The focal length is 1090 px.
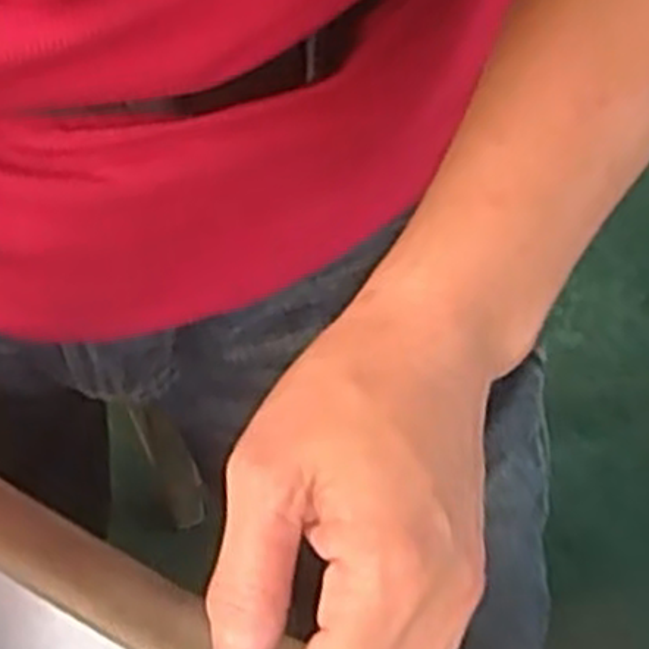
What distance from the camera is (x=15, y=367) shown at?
0.420 metres

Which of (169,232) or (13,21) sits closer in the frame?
(13,21)

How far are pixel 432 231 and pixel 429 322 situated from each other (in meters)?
0.027

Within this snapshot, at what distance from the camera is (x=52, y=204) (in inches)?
12.81

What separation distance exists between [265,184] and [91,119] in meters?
0.062

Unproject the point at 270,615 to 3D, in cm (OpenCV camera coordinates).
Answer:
(-1.3, 7.2, 26.5)

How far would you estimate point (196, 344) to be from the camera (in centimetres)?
40.9

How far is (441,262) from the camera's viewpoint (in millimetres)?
283

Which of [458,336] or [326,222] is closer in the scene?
[458,336]

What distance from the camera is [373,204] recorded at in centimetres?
38.9

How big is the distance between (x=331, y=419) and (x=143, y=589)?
0.344ft

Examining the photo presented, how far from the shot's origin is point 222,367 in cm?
42.5

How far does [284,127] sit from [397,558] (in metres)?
0.146

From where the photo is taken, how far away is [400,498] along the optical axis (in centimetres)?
25.5

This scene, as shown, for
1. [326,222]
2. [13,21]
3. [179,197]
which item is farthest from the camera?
[326,222]

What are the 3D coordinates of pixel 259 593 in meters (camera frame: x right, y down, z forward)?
(-0.016, 0.066, 0.264)

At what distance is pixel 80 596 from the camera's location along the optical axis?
323mm

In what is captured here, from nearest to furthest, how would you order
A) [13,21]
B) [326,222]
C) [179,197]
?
[13,21], [179,197], [326,222]

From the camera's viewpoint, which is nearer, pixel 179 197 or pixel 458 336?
pixel 458 336

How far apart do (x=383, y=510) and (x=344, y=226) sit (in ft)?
0.524

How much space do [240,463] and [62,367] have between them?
0.163m

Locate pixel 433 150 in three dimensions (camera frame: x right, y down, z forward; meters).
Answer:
(0.037, -0.060, 0.378)

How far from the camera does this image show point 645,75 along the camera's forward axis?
0.943 ft
